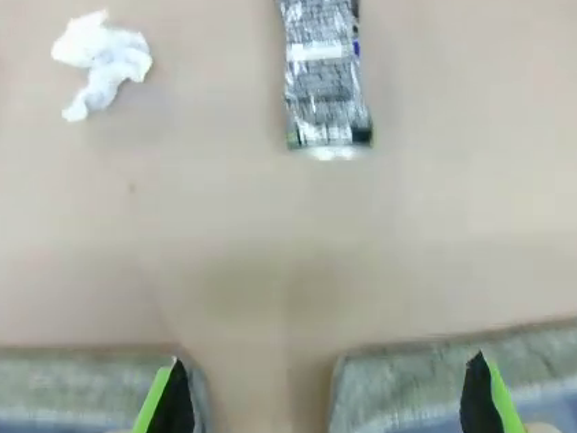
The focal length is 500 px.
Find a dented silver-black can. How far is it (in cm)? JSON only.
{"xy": [322, 58], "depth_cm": 25.5}
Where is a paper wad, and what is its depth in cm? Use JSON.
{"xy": [99, 63], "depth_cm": 26.2}
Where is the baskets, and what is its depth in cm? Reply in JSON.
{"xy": [547, 359], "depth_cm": 27.3}
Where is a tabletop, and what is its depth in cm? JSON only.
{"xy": [470, 222], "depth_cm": 31.4}
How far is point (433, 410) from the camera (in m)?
0.241
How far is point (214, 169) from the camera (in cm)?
30.6
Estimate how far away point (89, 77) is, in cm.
27.1
